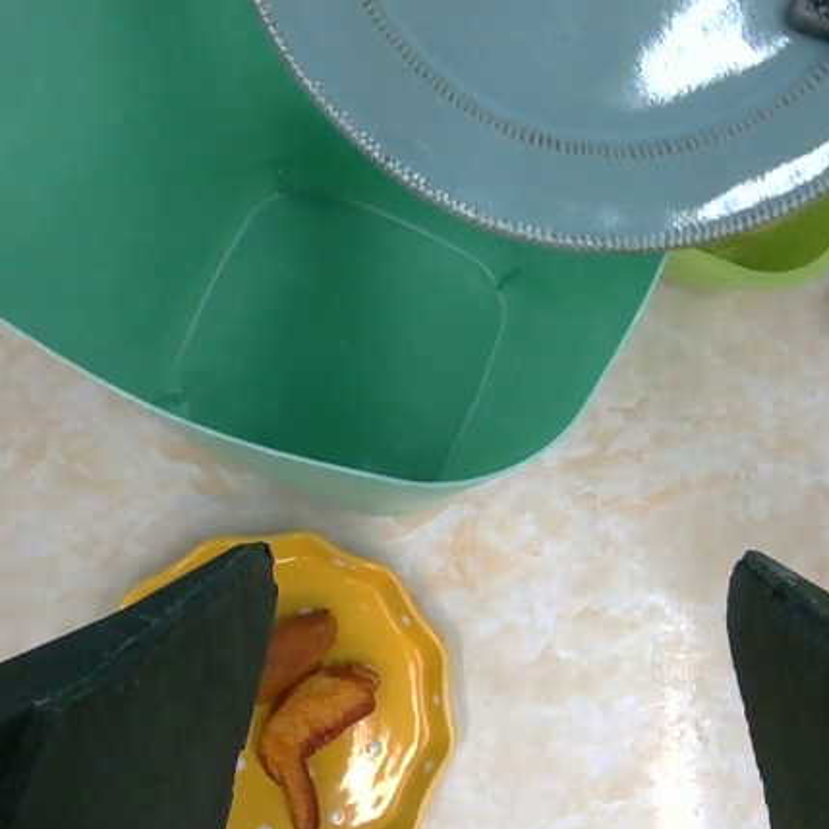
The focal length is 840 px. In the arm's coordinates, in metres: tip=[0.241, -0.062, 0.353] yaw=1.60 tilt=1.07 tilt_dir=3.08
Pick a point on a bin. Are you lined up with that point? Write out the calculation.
Bin: at (298, 310)
Spot straight below the gripper: (394, 608)
Gap right in the picture ≈ -0.061 m
Gap up in the picture ≈ 0.175 m
Picture right, in the arm's axes = (cos(yaw), sin(yaw)) = (cos(1.60), sin(1.60)) = (-0.029, 1.000)
Picture up, in the arm's axes = (-sin(yaw), cos(yaw)) = (-1.000, -0.029)
Move = gap right * picture right + gap up * picture up = -0.061 * (-0.029, 1.000) + 0.175 * (-1.000, -0.029) = (-0.173, -0.066) m
New position = tip + move = (0.241, -0.062) + (-0.173, -0.066) = (0.068, -0.128) m
Length of the move = sqrt((-0.173)^2 + (-0.066)^2) = 0.185 m
Lined up (within 0.02 m)? 0.185 >= 0.02, so no
